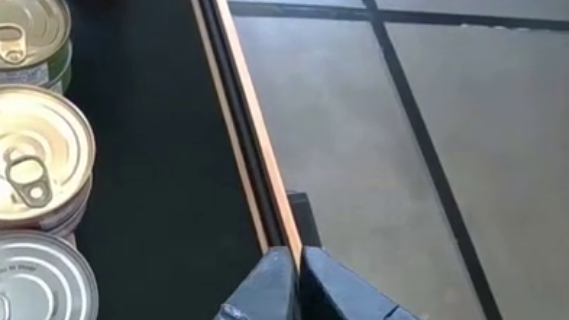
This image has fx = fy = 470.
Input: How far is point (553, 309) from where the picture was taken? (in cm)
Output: 172.3
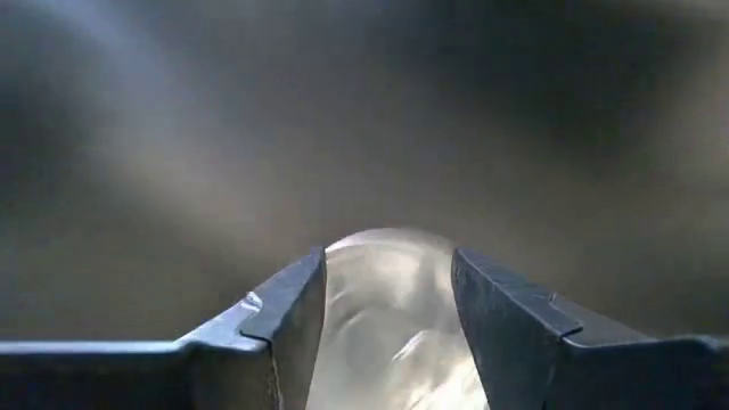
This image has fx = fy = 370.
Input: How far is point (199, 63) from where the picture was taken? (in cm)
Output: 18.3
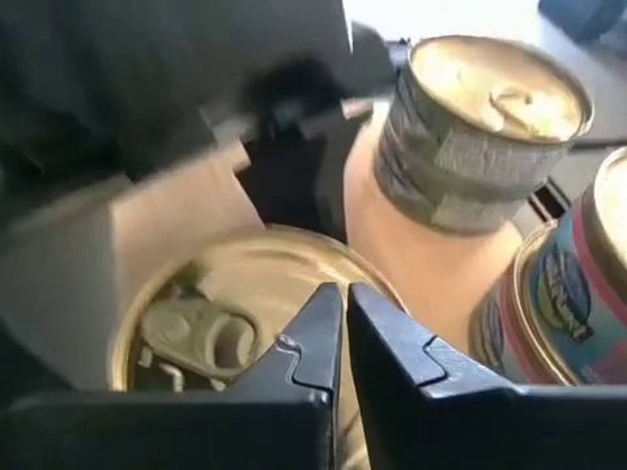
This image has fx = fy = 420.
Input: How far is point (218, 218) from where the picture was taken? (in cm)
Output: 20.0
